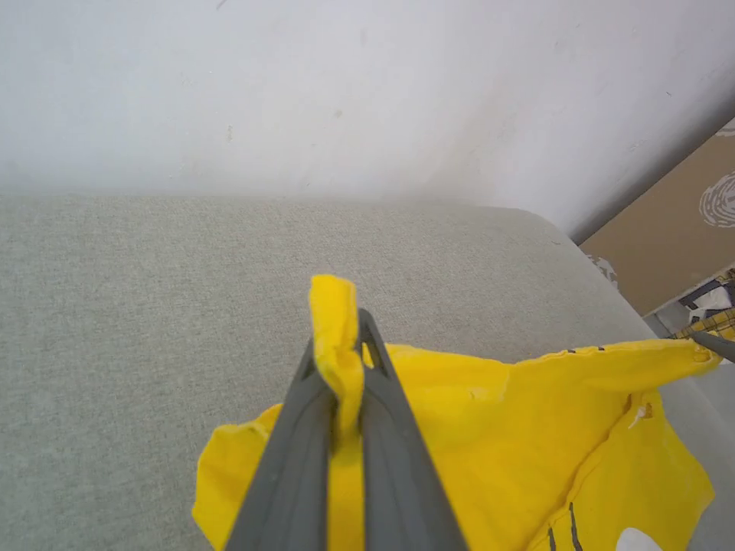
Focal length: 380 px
Input: Estimate depth: the spot at pixel <36, 206>. Give it in meters.
Output: Depth: 0.262 m.
Input: Checking: how far is the spot at pixel <289, 112> from my camera right now (meters)?
Output: That's 0.433 m.
Input: Where along the depth axis is the spot at pixel <710, 435>, counting from the camera (meters)?
Output: 0.431 m from the camera.
Input: depth from camera for the spot at pixel <178, 357>
Give it in meters.
Output: 0.225 m.
Input: Looking at this photo, what's the depth of the spot at pixel <101, 197> (meters)?
Output: 0.290 m from the camera.
Input: what depth is the spot at pixel <477, 452> at
Give it in meters.
Output: Somewhere near 0.262 m.
